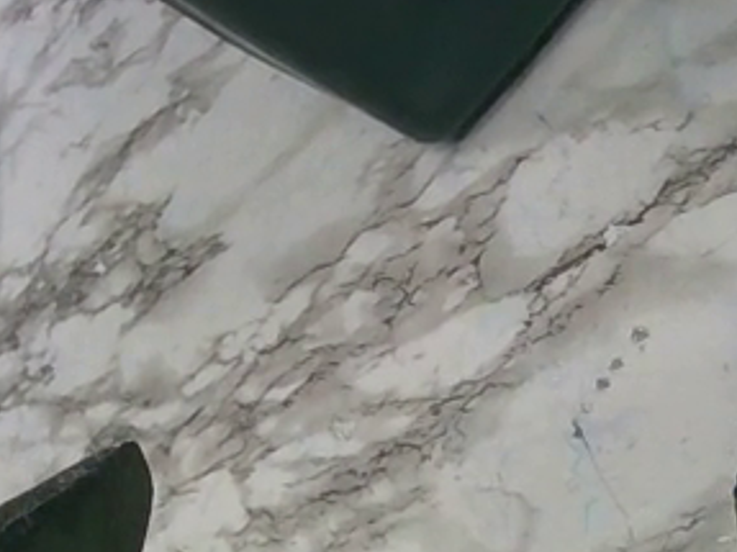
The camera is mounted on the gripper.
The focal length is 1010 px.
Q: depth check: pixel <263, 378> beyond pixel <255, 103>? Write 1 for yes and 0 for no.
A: 0
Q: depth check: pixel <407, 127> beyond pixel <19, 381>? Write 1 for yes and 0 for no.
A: 0
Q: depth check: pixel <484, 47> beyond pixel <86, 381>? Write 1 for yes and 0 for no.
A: 0
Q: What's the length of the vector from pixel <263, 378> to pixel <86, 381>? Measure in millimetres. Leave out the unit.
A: 118
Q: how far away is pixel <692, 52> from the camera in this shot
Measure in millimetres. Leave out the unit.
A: 331
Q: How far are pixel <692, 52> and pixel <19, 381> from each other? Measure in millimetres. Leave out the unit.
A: 365
